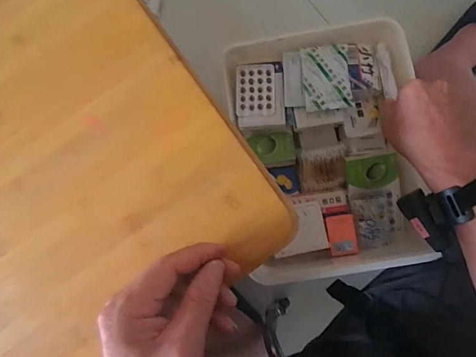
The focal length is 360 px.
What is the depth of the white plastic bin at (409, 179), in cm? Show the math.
Edges: (313, 29), (345, 275)
Physical size ~ 38.0 cm
Size in the image = sqrt((345 - 313)**2 + (275 - 29)**2) = 248 px
Distance from the camera = focal length * physical size / size in the image = 360 * 38.0 / 248 = 55.2 cm
